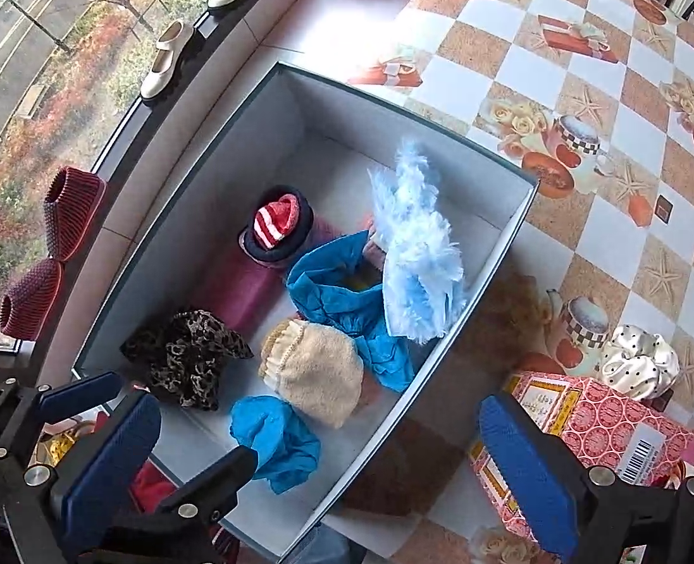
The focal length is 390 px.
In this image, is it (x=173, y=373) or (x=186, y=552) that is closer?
(x=186, y=552)

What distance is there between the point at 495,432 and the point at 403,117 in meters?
0.202

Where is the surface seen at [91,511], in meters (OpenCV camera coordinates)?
(-0.055, 0.051, 0.061)

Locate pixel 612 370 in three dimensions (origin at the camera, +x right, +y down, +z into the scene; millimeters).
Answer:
(194, 63, 230)

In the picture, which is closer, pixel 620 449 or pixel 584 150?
pixel 620 449

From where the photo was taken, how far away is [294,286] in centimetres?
26.4

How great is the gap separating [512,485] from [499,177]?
19.4 cm

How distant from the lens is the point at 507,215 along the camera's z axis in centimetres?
26.7

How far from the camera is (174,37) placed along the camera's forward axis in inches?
30.40

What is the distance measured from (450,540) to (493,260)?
227 mm

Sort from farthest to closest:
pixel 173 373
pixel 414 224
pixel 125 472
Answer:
pixel 173 373
pixel 414 224
pixel 125 472

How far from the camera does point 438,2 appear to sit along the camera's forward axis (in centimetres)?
35.2

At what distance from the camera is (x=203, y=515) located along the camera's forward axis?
0.112 metres

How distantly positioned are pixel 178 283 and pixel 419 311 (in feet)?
0.654

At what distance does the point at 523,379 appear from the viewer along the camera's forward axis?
236mm

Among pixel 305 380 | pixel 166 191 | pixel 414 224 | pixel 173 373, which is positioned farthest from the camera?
pixel 166 191

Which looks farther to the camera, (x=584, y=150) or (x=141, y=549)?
(x=584, y=150)

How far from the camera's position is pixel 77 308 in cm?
89.1

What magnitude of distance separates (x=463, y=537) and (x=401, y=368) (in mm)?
164

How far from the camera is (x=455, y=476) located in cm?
27.4

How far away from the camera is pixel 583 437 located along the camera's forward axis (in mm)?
137

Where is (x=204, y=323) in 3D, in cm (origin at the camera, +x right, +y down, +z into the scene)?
(-10.1, 3.0, 26.3)

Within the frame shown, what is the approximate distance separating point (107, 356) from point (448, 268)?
25.7 centimetres
